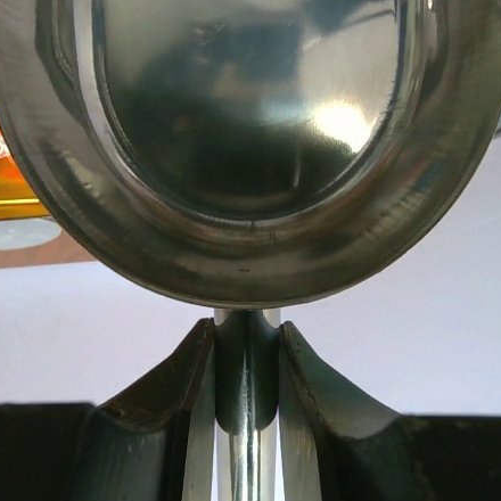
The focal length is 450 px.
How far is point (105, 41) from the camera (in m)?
0.114
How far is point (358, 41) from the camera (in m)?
0.115
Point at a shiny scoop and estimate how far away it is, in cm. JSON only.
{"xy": [248, 142], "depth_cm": 11.9}
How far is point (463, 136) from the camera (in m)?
0.111
